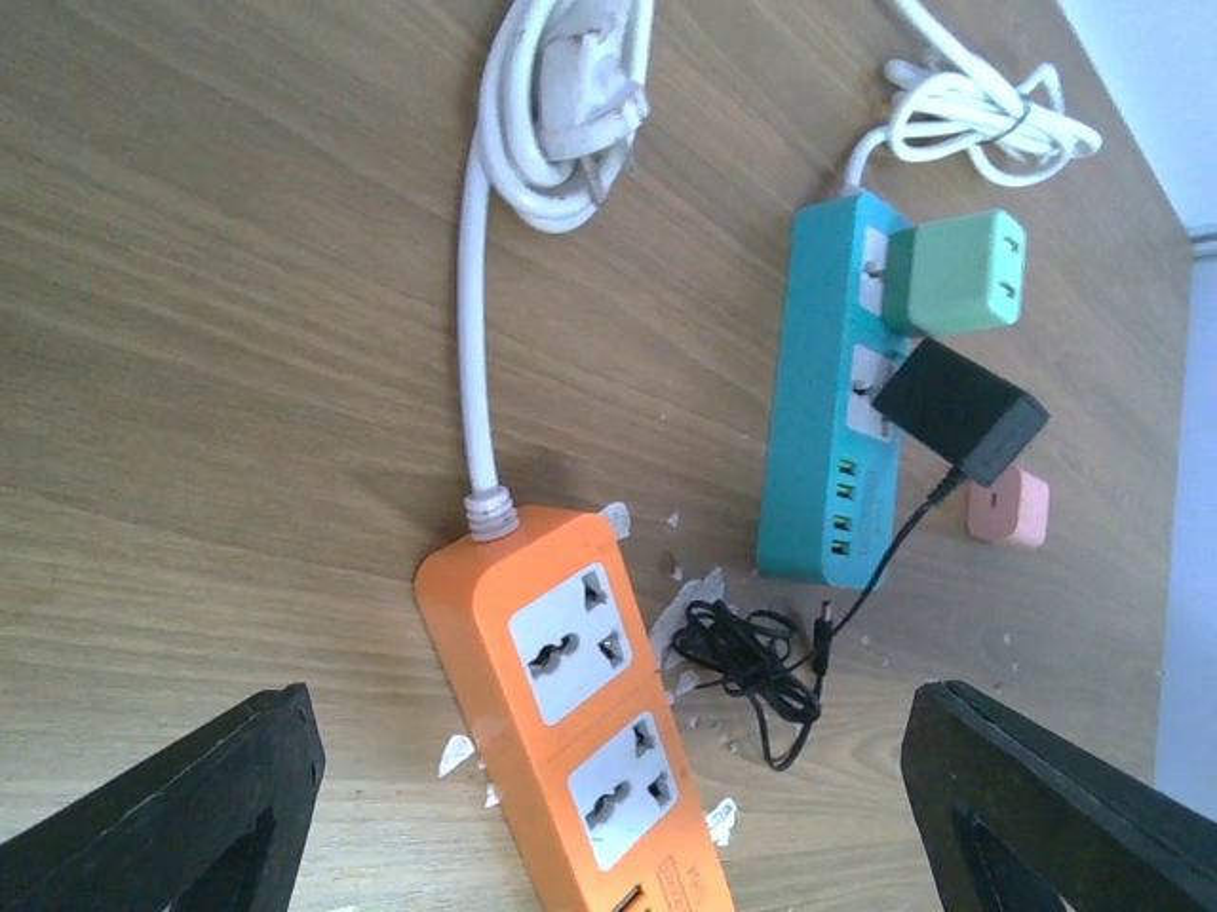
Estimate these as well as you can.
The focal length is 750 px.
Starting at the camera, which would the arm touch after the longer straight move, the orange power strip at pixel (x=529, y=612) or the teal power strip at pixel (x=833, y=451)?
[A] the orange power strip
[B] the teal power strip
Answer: [B] the teal power strip
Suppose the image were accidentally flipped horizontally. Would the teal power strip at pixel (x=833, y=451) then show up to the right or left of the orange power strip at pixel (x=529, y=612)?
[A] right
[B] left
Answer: [B] left
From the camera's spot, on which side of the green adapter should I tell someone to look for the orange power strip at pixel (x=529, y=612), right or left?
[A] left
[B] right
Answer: [A] left
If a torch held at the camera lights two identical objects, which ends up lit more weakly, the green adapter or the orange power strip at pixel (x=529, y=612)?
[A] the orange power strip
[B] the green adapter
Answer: [B] the green adapter
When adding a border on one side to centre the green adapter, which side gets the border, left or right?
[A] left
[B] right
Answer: [B] right
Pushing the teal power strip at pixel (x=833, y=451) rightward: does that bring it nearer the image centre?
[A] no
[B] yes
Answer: [A] no
